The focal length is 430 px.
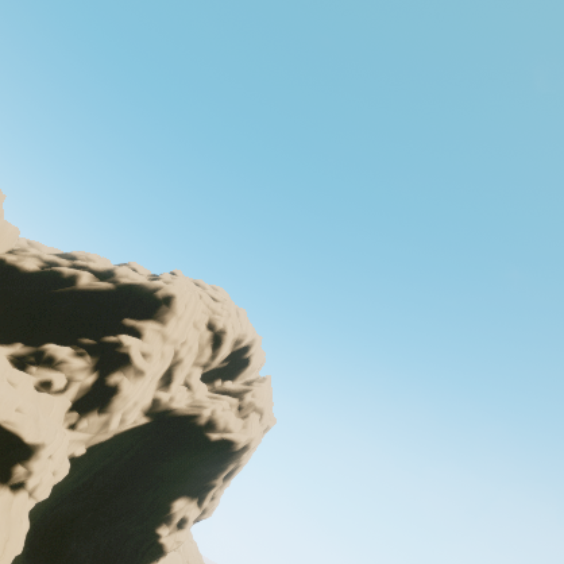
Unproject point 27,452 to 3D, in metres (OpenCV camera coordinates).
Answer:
(-14.79, 9.77, 24.29)

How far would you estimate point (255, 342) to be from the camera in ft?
154

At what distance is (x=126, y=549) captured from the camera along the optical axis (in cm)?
4166

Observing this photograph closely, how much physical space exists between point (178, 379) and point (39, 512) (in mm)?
15097

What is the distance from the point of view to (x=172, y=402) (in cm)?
3856

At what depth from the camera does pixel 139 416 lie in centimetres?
3647

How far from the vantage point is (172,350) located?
36856 mm

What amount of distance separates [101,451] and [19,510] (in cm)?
943

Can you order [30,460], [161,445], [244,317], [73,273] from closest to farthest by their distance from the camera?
[30,460]
[73,273]
[161,445]
[244,317]

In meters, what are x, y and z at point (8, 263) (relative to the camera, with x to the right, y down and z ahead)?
(-22.53, -1.47, 33.20)

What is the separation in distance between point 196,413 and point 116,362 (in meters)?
9.83

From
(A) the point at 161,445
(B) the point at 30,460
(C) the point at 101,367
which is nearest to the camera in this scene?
(B) the point at 30,460

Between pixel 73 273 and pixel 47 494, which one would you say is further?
pixel 73 273

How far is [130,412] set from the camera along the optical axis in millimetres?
34838

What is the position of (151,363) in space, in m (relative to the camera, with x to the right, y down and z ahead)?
(-10.79, 6.53, 34.54)

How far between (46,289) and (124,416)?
1192 centimetres

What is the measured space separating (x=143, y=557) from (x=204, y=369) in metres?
18.6

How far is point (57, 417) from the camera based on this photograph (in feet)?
89.7

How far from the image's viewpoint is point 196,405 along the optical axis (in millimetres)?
39934

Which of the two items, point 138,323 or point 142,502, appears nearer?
point 138,323

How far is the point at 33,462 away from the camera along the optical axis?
24.9 metres

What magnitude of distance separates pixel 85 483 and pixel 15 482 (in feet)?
43.1

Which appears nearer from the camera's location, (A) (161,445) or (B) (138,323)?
(B) (138,323)
